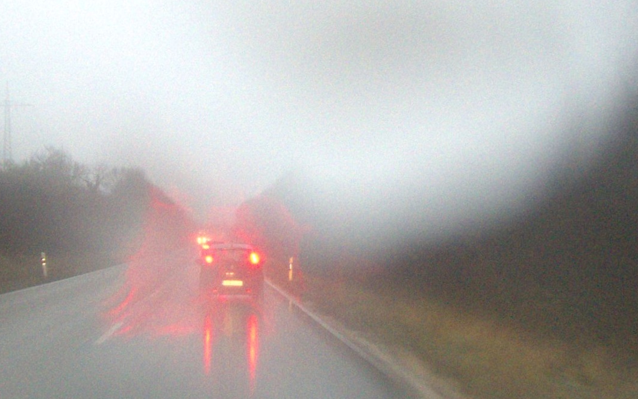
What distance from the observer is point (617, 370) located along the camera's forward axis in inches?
547

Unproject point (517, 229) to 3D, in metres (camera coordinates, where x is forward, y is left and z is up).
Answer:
(25.13, -5.00, -0.74)

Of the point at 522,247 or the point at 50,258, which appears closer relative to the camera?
the point at 522,247

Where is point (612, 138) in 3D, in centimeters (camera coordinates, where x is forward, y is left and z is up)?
(2029, -591, 116)

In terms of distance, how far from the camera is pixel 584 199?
19938mm

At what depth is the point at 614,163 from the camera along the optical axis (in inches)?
731

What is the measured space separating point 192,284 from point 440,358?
11.7 m

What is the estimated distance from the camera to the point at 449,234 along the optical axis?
3085cm

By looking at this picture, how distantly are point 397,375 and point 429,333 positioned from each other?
17.1 feet

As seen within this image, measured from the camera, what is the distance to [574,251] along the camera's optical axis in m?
18.6

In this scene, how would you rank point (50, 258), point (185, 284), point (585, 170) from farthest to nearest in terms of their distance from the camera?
point (50, 258), point (185, 284), point (585, 170)

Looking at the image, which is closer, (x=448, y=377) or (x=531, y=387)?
(x=531, y=387)

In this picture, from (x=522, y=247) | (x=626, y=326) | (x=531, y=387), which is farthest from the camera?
(x=522, y=247)

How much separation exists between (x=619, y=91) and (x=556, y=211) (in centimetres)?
278

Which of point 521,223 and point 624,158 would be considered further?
point 521,223

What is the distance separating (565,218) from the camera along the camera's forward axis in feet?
70.5

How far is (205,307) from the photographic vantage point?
23.7 meters

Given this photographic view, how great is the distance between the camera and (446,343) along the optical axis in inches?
605

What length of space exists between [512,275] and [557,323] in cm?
469

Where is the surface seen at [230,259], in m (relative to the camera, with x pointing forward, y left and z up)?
(23.90, 2.18, -1.40)

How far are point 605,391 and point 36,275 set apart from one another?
27641mm

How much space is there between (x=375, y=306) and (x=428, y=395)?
12639mm

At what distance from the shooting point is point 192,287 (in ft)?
77.7
